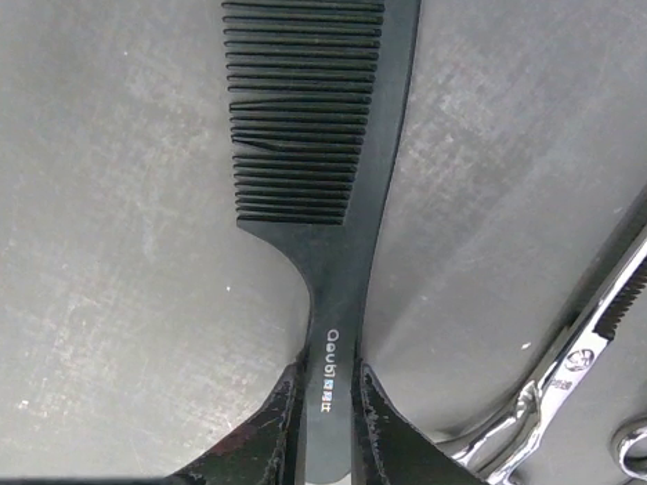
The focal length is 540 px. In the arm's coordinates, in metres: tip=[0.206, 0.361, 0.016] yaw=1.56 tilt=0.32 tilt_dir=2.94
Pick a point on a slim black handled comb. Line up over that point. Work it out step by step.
Slim black handled comb: pixel (320, 33)
Spot straight below the gripper: (331, 369)
Offset right in the picture ~ -0.003 m
Offset up in the picture ~ 0.085 m
Picture right, in the arm's axes = (cos(yaw), sin(yaw)) = (cos(1.56), sin(1.56)) = (0.011, 1.000)
Picture up, in the arm's axes = (-sin(yaw), cos(yaw)) = (-1.000, 0.011)
Move = offset right * picture right + offset up * picture up = -0.003 * (0.011, 1.000) + 0.085 * (-1.000, 0.011) = (-0.085, -0.002) m
Target = tip + move = (0.206, 0.361) + (-0.085, -0.002) = (0.121, 0.359) m
Distance to move = sqrt((-0.085)**2 + (-0.002)**2) = 0.085 m
Lined up to begin with (within 0.02 m)? 0.085 >= 0.02, so no
